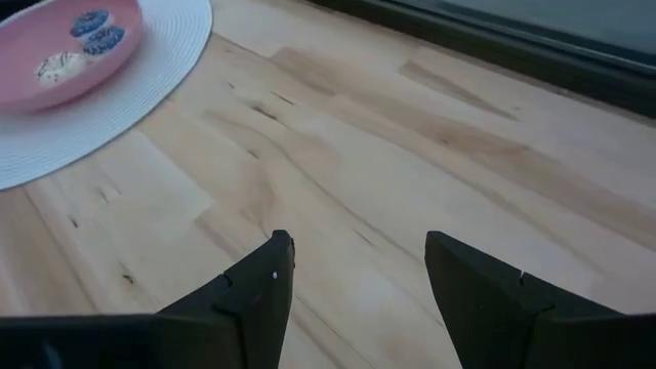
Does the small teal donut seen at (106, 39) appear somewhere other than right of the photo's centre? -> yes
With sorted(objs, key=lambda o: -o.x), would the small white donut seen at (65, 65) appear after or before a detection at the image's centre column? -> after
